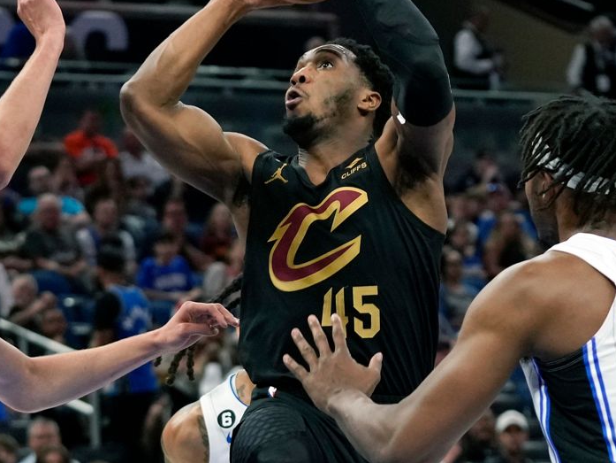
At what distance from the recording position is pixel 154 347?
5.42 metres

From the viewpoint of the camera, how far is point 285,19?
19.2 meters

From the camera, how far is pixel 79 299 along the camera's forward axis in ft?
41.4

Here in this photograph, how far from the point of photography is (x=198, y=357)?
11.8 metres

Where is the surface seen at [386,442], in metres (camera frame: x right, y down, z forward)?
(0.19, 0.52, 3.84)

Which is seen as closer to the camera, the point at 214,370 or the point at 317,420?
the point at 317,420

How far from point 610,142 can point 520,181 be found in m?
0.29

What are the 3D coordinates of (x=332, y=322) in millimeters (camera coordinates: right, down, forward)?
(67, 248, 4215)

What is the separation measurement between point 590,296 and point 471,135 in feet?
47.9

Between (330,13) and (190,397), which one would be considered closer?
(190,397)

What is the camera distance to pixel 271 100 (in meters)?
17.0

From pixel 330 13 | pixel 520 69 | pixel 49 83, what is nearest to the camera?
pixel 49 83

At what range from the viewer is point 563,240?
3.98m

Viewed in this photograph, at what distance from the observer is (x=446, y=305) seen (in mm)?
13553

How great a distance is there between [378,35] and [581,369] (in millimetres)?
1395

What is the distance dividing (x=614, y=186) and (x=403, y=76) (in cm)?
93

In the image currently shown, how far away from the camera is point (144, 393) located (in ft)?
37.6

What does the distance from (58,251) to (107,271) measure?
0.86 m

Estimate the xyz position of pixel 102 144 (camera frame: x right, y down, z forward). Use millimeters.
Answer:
(-2007, -848, 15077)

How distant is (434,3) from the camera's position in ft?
79.7

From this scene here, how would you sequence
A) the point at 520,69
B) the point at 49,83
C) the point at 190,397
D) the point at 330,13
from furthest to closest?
the point at 520,69, the point at 330,13, the point at 190,397, the point at 49,83

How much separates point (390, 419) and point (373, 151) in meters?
1.50
